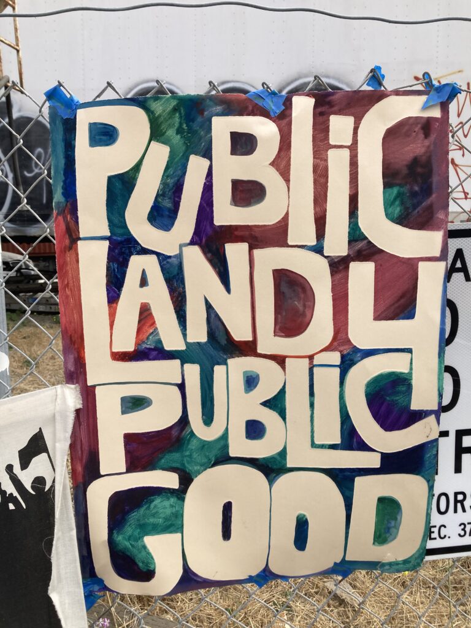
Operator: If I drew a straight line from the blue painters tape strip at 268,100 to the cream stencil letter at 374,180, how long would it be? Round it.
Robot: 18 cm.
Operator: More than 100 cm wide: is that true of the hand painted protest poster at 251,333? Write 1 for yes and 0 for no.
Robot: 0
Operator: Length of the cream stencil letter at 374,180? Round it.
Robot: 22 cm.
